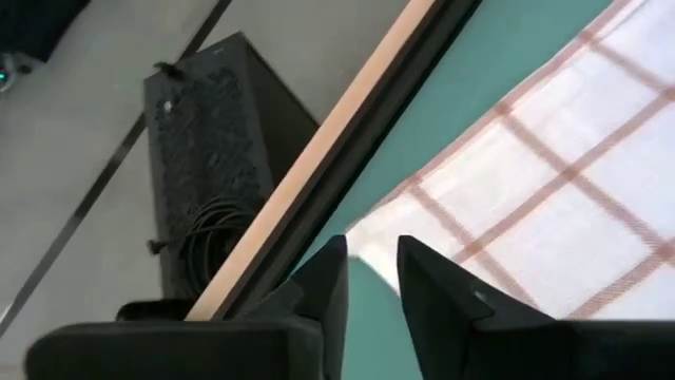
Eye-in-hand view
Is the distance from the camera to pixel column 596, row 52 greater than the distance to pixel column 484, row 302? Yes or no?
Yes
i need the depth for pixel column 74, row 137
A rough figure will do. Spell it out.
One hundred forty-seven centimetres
closer to camera: pixel column 560, row 288 or pixel column 471, row 24?
Pixel column 560, row 288
Depth reading at pixel column 583, row 265? A rough figure will do. Spell it out.
Seventeen centimetres
Distance from pixel column 587, row 141 to pixel column 596, row 52? A rough figure will do. Spell it out.
Six centimetres
How much distance separates the camera from pixel column 587, row 141? A rough figure will do. Spell it out.
Eighteen centimetres
what's the real distance pixel column 560, row 288 to pixel column 471, row 24
A rough figure will do. Spell it out.
Seventeen centimetres
I need the actual distance from pixel column 74, row 137 to pixel column 583, row 265, not the on-screen one. A rough figure will do. Spell it out.
One hundred eighty-five centimetres
